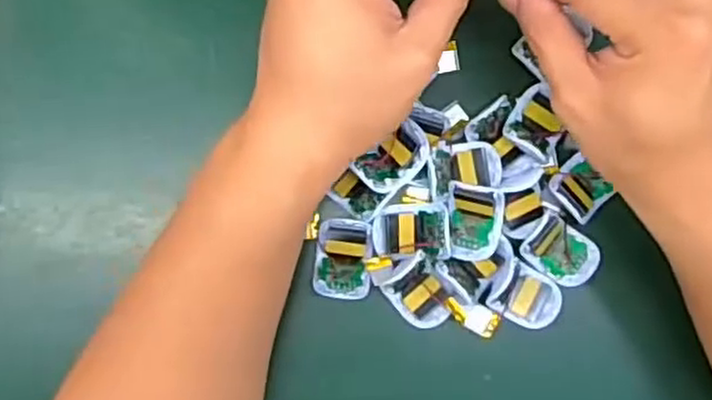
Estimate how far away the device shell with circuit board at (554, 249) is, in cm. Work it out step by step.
Edge pixels: (533, 232), (592, 276)
Physical size ≈ 4.0 cm
Size in the image = √((592 − 533)² + (276 − 232)²) = 74 px
Focal length ≈ 730 px
Distance = focal length × physical size / size in the image = 730 × 4.0 / 74 = 39.5 cm
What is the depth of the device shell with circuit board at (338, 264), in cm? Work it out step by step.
Edge pixels: (341, 218), (341, 300)
Physical size ≈ 4.4 cm
Size in the image = 300 − 218 = 82 px
Distance = focal length × physical size / size in the image = 730 × 4.4 / 82 = 39.2 cm
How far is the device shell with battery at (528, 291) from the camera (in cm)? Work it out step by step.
Edge pixels: (505, 281), (557, 317)
Physical size ≈ 3.5 cm
Size in the image = √((557 − 505)² + (317 − 281)²) = 63 px
Distance = focal length × physical size / size in the image = 730 × 3.5 / 63 = 40.6 cm
